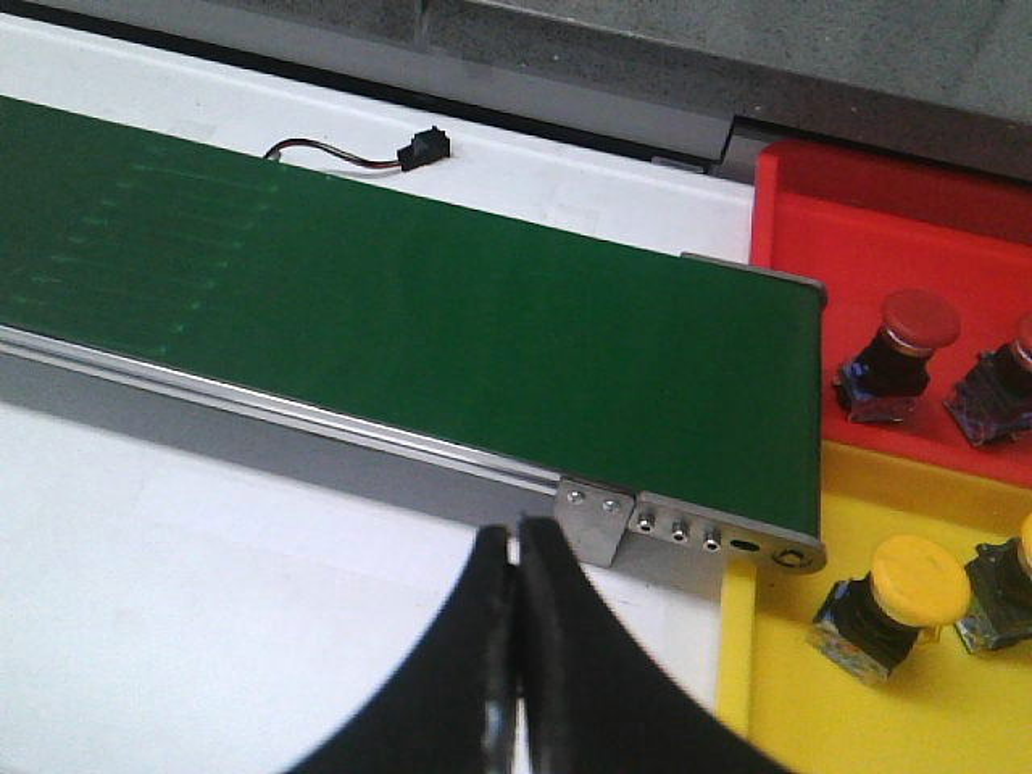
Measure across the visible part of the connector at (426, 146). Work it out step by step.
True size: about 3.7 cm
Edge pixels: (399, 158), (447, 139)
Apparent size = sqrt((447 - 399)^2 + (158 - 139)^2) = 52 px
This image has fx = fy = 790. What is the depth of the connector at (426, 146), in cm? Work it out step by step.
Distance from the camera = focal length * true size / apparent size = 790 * 3.7 / 52 = 56.2 cm
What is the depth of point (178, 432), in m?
0.417
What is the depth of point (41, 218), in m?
0.406
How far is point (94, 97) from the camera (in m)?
0.585
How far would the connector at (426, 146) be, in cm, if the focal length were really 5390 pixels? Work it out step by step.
Distance from the camera = focal length * true size / apparent size = 5390 * 3.7 / 52 = 383.5 cm
